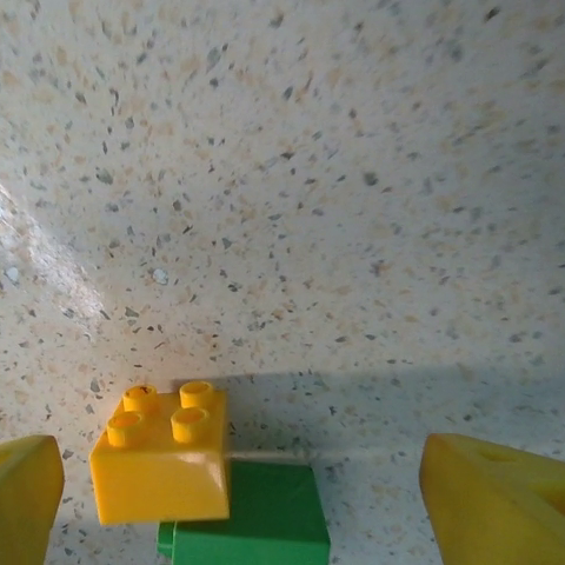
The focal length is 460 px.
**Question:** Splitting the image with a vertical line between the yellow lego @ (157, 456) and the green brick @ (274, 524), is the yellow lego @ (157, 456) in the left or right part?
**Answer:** left

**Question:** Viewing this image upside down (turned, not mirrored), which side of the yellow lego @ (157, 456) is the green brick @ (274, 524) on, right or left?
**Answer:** left

